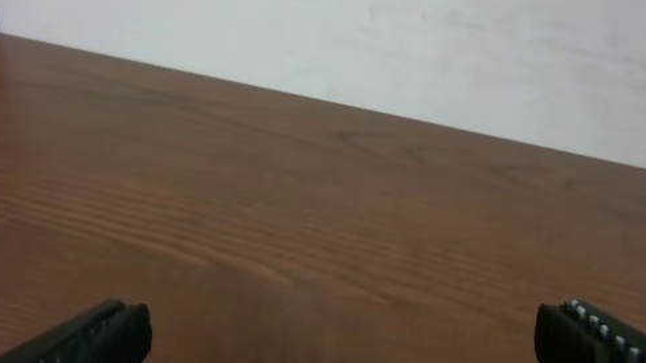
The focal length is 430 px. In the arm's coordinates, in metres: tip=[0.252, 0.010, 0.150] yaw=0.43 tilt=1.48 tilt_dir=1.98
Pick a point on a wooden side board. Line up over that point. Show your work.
Wooden side board: pixel (344, 243)
Going straight down, the gripper lands: below the picture
Offset right in the picture ~ 0.032 m
Offset up in the picture ~ 0.233 m
Picture right, in the arm's axes = (cos(yaw), sin(yaw)) = (cos(0.43), sin(0.43)) = (0.909, 0.417)
Picture up, in the arm's axes = (-sin(yaw), cos(yaw)) = (-0.417, 0.909)
Move = offset right * picture right + offset up * picture up = 0.032 * (0.909, 0.417) + 0.233 * (-0.417, 0.909) = (-0.068, 0.225) m
New position = tip + move = (0.252, 0.010) + (-0.068, 0.225) = (0.184, 0.235) m
Length of the move = sqrt((-0.068)**2 + 0.225**2) = 0.235 m
Lined up before moving (within 0.02 m)? 0.235 >= 0.02, so no
